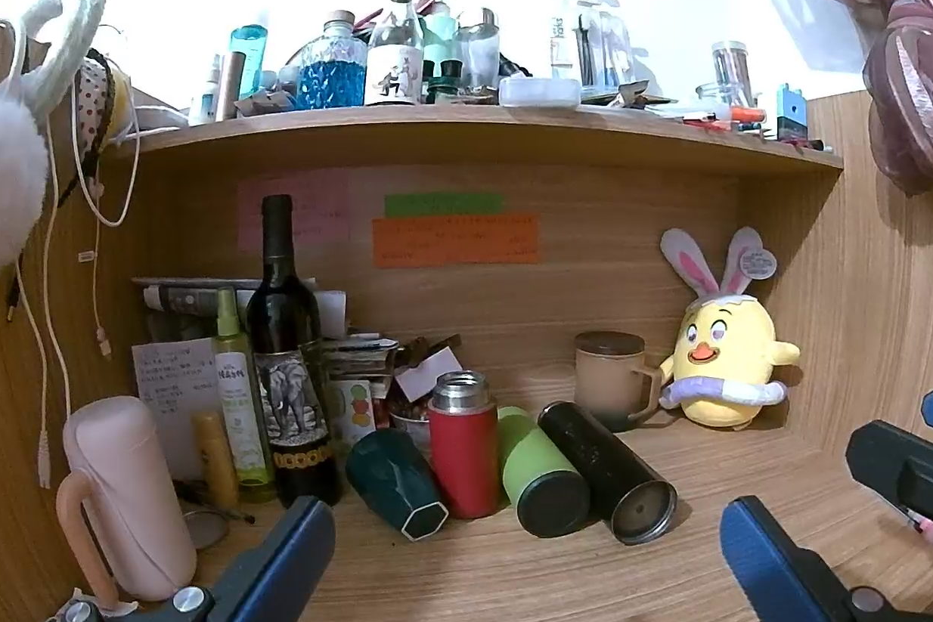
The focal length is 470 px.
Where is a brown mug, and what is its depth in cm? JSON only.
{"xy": [610, 359], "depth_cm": 55.9}
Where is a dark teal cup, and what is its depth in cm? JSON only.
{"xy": [387, 471], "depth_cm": 37.9}
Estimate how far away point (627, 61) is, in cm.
50.7
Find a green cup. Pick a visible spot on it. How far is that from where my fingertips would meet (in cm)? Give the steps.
Where the fingertips would meet: at (527, 490), depth ≈ 13.1 cm
Green cup: at (547, 492), depth ≈ 36.9 cm
Ahead = object depth - fingertip depth = 36.9 - 13.1 = 23.8 cm
Right of the fingertips ≈ 1.6 cm
Down from the fingertips ≈ 6.5 cm
Distance = sqrt(ahead^2 + right^2 + down^2) = sqrt(23.8^2 + 1.6^2 + 6.5^2) = 24.7 cm
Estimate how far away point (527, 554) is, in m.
0.364
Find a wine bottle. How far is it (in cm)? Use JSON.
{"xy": [396, 44], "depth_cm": 31.7}
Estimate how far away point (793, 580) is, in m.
0.072
